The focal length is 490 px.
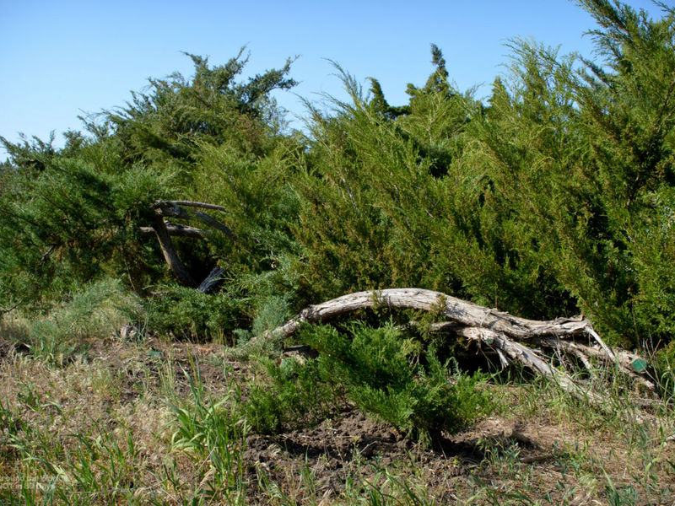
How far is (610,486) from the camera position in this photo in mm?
1886

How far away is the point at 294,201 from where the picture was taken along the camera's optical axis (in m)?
5.22

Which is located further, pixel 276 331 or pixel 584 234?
pixel 276 331

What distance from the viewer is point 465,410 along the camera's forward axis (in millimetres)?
2315

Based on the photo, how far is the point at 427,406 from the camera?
93.5 inches

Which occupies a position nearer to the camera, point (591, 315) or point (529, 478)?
point (529, 478)

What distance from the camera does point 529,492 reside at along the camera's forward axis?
205cm

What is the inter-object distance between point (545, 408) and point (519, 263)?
930 millimetres

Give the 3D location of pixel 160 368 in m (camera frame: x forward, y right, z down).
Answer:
(3.56, -1.29, 0.84)

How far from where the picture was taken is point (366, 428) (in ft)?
8.81

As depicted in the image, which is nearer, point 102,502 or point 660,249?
point 102,502

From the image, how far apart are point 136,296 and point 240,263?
4.06 feet

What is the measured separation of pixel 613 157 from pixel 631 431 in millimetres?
1617

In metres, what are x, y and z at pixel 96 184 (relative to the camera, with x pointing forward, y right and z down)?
(4.56, -2.24, -0.64)

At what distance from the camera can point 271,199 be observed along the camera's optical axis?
5.41m

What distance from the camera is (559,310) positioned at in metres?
3.41

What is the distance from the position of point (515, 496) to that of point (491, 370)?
2.02 m

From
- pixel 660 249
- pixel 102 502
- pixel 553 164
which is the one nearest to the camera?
pixel 102 502

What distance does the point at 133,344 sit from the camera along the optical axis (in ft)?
13.3

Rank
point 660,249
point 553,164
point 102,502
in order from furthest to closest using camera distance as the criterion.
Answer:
point 553,164
point 660,249
point 102,502

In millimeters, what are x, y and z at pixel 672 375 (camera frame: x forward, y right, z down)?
(2586, 1768, 647)

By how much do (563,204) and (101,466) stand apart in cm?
292

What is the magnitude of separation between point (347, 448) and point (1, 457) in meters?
1.67
